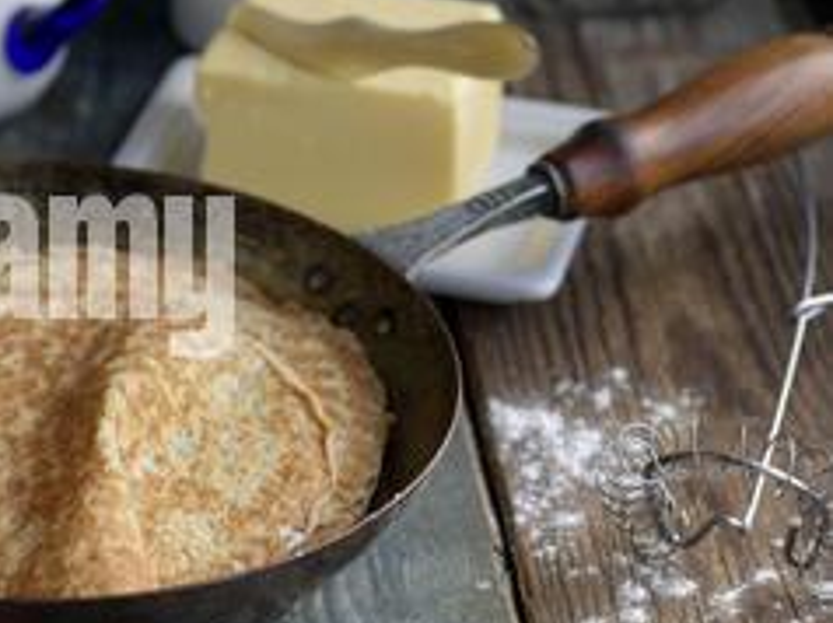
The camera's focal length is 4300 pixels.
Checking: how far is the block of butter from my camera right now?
About 1.40 m.
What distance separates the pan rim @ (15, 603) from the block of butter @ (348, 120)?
I get 0.30 m.
